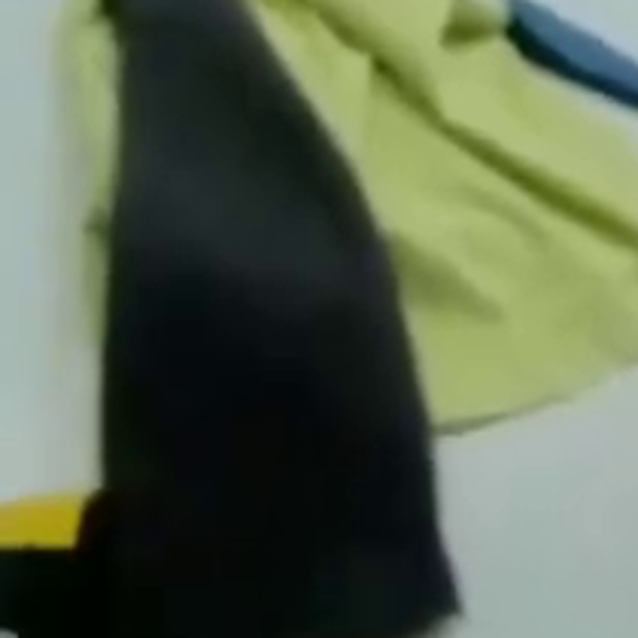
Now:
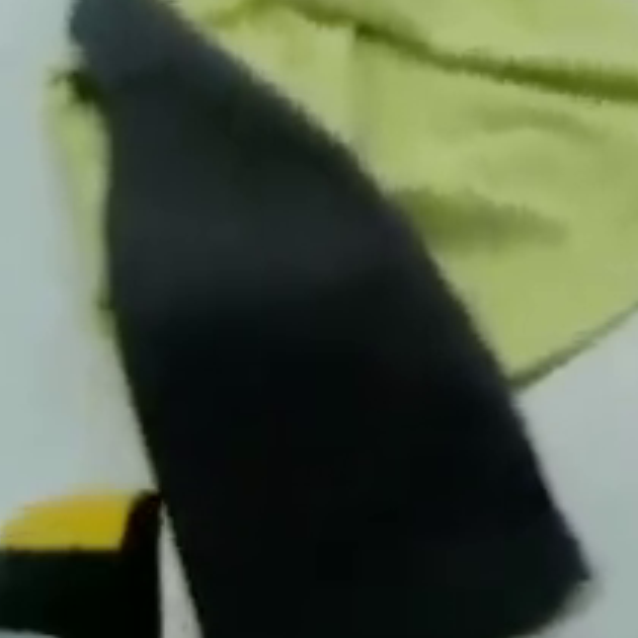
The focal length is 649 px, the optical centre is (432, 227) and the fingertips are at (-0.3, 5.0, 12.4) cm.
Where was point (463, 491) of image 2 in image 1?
[377, 510]
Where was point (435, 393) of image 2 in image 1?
[368, 416]
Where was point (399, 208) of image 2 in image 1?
[385, 246]
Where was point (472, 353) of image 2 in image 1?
[407, 393]
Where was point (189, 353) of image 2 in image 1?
[172, 314]
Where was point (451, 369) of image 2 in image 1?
[387, 399]
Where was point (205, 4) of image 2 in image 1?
out of view
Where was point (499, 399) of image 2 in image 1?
[420, 440]
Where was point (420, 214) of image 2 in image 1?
[397, 258]
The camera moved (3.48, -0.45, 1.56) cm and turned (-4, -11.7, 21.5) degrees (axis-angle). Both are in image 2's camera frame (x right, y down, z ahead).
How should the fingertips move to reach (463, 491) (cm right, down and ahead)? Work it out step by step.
Match in image 1: (377, 510)
Lens distortion: large, but it has little effect on this depth
Without the rotation = (377, 510) rotated by (4, 11.7, -21.5) degrees = (606, 439)
Disparity in x = 606 - 463 = 143 px
Pixels from centre = 606 - 432 = 174 px
Depth = (focal length * move right - pixels from centre * move ahead) / disparity = (649 * 3.48 - 174 * 1.56) / 143 = (2258.52 - 271.44) / 143 = 1987.08 / 143 = 13.9 cm
Right of the camera: about 0.7 cm
Down from the camera: about 6.0 cm
From the fingertips = (right, down, depth) - fingertips = (0.7, 6.0, 13.9) - (-0.3, 5.0, 12.4) = (1.0, 1.0, 1.5) cm
Between the fingers? maybe
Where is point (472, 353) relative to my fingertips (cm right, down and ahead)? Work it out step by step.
Match in image 1: (407, 393)
Lens distortion: small
Without the rotation = (407, 393) rotated by (4, 11.7, -21.5) degrees = (592, 322)
Disparity in x = 592 - 472 = 120 px
Pixels from centre = 592 - 432 = 160 px
Depth = (focal length * move right - pixels from centre * move ahead) / disparity = (649 * 3.48 - 160 * 1.56) / 120 = (2258.52 - 249.6) / 120 = 2008.92 / 120 = 16.7 cm
Right of the camera = (x - centre x) * depth / focal length = (472 - 432) * 16.7 / 649 = 1.0 cm
Down from the camera = (y - centre y) * depth / focal length = (353 - 227) * 16.7 / 649 = 3.2 cm
From the fingertips = (right, down, depth) - fingertips = (1.0, 3.2, 16.7) - (-0.3, 5.0, 12.4) = (1.3, -1.8, 4.3) cm
Between the fingers? no
